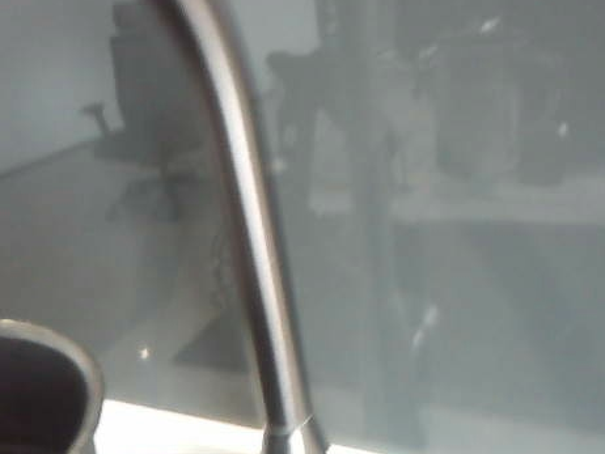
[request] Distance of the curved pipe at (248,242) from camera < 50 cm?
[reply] yes
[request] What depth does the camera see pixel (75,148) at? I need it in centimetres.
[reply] Approximately 36.7 cm.
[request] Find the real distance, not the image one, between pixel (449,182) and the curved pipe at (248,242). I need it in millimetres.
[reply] Just about 101 mm.
